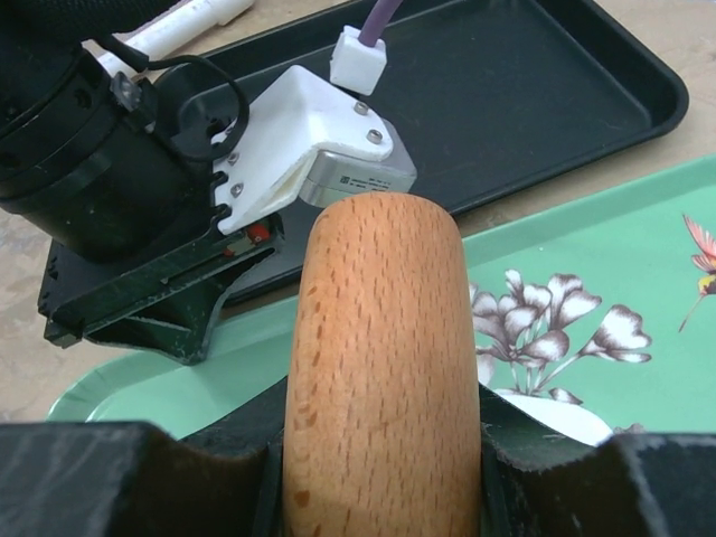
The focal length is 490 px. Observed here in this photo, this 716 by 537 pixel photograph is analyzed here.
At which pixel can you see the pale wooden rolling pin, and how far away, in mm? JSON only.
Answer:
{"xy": [376, 370], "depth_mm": 73}

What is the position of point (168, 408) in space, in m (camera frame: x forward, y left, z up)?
(0.274, 0.105, -0.078)

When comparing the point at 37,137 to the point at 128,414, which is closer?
the point at 37,137

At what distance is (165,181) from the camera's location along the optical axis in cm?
18.5

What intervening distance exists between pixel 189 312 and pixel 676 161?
30.1cm

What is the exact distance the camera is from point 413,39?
15.88 inches

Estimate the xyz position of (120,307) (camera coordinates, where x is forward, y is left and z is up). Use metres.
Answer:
(0.199, 0.095, -0.015)

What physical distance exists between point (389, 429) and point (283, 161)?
0.397 ft

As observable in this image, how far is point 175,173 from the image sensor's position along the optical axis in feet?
0.621

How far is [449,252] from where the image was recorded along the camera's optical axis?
0.299 ft

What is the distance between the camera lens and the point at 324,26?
41.6 cm

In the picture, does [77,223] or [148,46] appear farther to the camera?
[148,46]

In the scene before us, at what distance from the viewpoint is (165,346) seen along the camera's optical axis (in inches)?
10.17

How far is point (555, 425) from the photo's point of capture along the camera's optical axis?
0.226 m

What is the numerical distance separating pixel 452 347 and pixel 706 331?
8.80 inches

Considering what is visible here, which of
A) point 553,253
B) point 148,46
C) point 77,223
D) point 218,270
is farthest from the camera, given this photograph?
point 148,46

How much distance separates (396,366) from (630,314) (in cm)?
22.1

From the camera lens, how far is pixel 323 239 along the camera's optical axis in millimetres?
93
